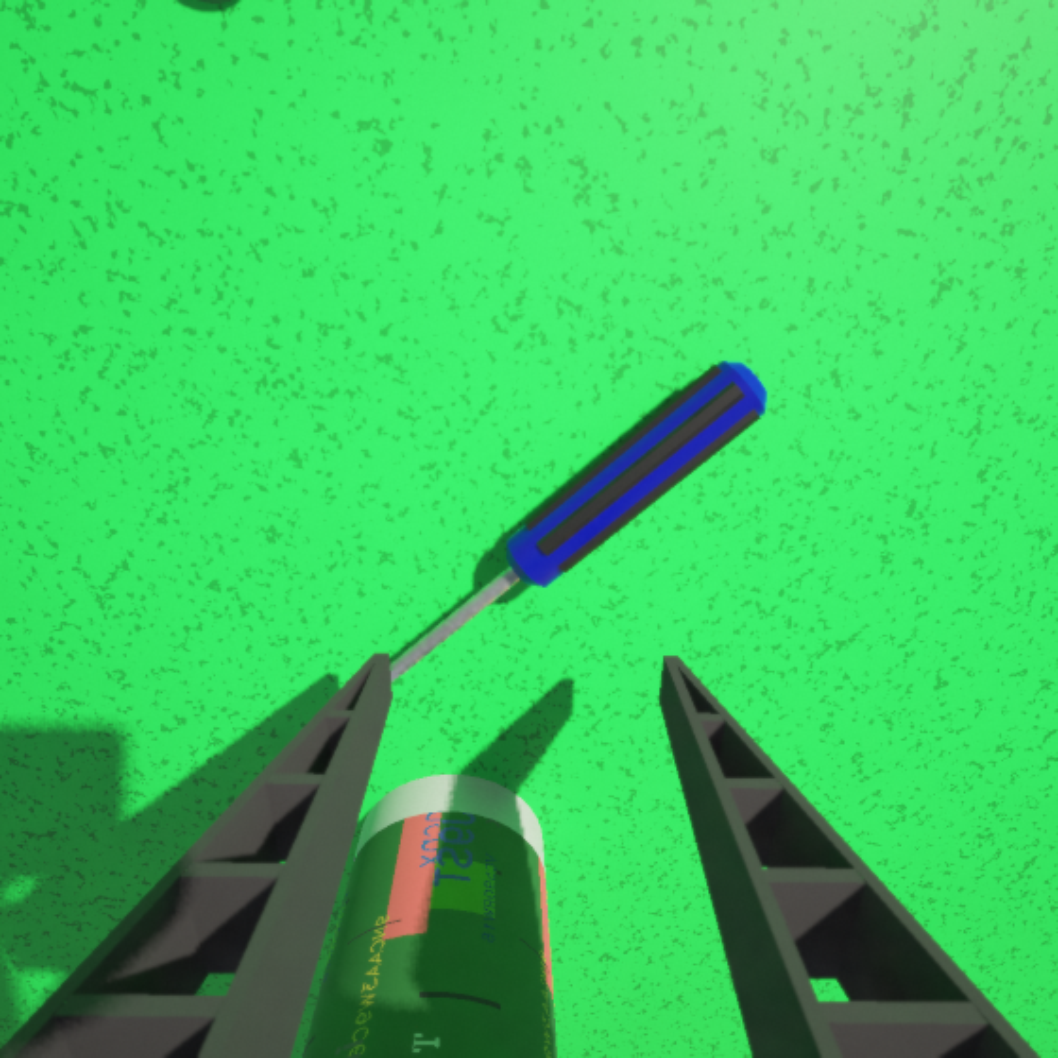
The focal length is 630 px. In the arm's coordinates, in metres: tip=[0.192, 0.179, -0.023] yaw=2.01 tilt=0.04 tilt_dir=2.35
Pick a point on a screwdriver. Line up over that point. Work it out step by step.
Screwdriver: pixel (616, 490)
Going straight down, the gripper lands at: (523, 621)
Offset right in the image ≈ 0.021 m
Offset up in the image ≈ 0.045 m
Image right, in the arm's axes = (cos(yaw), sin(yaw)) = (cos(2.01), sin(2.01)) = (-0.425, 0.905)
Image up, in the arm's axes = (-sin(yaw), cos(yaw)) = (-0.905, -0.425)
Move = offset right × image right + offset up × image up = 0.021 × (-0.425, 0.905) + 0.045 × (-0.905, -0.425) = (-0.050, 0.000) m
Goal = tip + move = (0.192, 0.179) + (-0.050, 0.000) = (0.142, 0.179) m
Length of the move = √((-0.050)² + 0.000²) = 0.050 m
Already lined up (within 0.02 m)? 0.050 ≥ 0.02, so no
